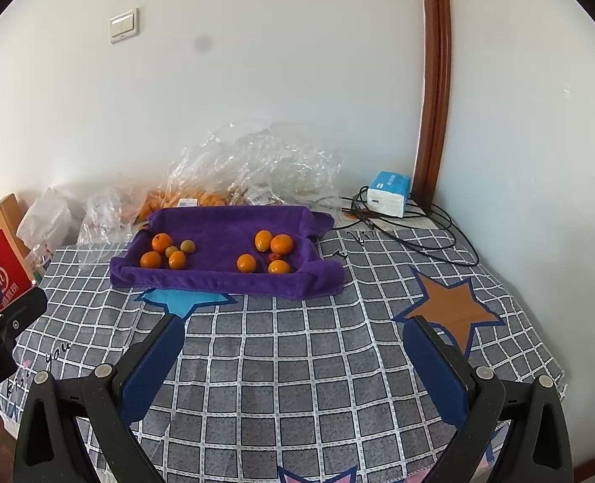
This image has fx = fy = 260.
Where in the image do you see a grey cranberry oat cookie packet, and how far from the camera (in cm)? no grey cranberry oat cookie packet visible
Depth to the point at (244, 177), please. around 59.7 cm
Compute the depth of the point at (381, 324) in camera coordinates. around 32.5 cm
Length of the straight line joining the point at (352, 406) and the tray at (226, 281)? around 24.5 cm
